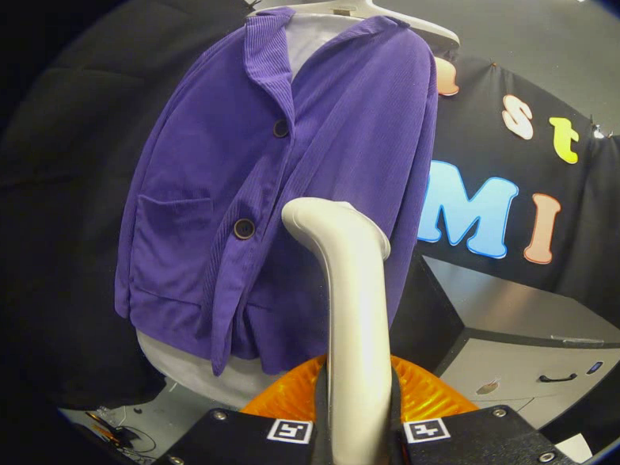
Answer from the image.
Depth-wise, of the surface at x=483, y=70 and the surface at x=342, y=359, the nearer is the surface at x=342, y=359.
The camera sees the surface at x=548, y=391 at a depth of 211 millimetres.
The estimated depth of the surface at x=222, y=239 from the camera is 256 millimetres.
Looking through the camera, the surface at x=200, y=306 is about 270 millimetres away.
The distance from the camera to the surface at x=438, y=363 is 248 millimetres.
